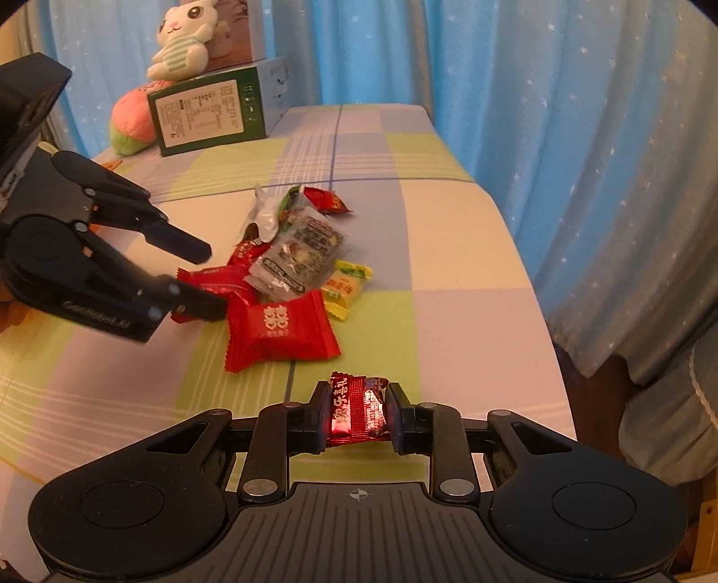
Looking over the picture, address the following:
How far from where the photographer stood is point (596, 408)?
3.068ft

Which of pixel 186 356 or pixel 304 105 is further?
pixel 304 105

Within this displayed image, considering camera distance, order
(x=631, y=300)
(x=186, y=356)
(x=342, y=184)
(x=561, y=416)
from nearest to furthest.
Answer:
(x=561, y=416) < (x=186, y=356) < (x=342, y=184) < (x=631, y=300)

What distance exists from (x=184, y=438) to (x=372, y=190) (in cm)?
32.1

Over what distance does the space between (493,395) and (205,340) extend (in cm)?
19.5

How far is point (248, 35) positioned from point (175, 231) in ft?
1.709

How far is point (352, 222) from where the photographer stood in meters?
0.306

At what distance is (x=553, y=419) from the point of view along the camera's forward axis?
0.558 ft

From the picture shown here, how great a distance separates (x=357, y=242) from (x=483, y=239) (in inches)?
4.49

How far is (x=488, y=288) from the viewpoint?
0.245 metres

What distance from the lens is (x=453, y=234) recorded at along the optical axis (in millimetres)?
291

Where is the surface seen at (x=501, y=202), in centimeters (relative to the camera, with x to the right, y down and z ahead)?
(36.2, -27.5, 76.5)

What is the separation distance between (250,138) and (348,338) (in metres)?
0.433

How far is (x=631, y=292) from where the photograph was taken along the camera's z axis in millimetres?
742

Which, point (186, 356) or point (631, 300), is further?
point (631, 300)

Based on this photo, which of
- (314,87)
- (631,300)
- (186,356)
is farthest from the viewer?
(631,300)

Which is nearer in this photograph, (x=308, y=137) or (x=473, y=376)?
(x=473, y=376)

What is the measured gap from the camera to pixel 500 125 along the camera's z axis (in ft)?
2.126

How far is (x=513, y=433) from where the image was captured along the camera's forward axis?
0.076m

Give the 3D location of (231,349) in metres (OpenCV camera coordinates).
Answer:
(-0.075, 0.023, 0.189)

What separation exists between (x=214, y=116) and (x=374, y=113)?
0.299 meters

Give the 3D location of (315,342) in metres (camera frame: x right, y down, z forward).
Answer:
(-0.026, 0.019, 0.201)

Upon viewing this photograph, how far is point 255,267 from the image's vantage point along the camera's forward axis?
8.61 inches
